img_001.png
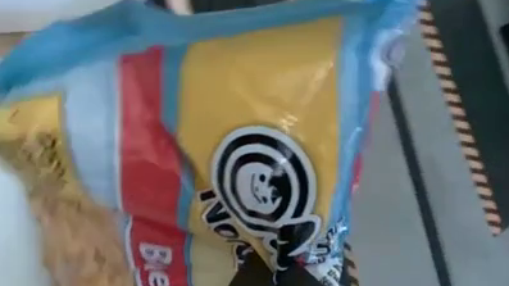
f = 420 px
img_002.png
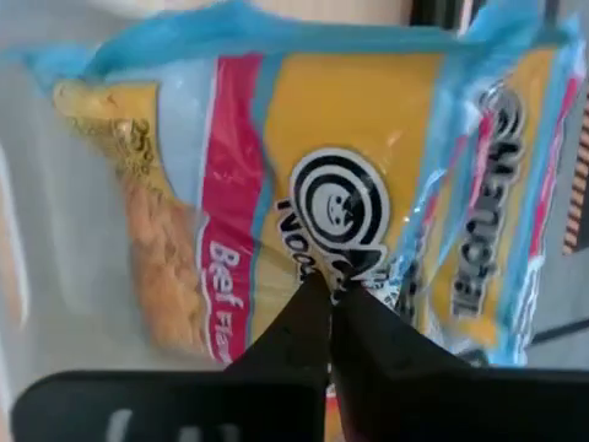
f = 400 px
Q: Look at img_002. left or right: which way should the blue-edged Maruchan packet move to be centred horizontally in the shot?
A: Left
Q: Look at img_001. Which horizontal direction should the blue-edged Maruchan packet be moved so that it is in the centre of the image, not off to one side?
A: Right
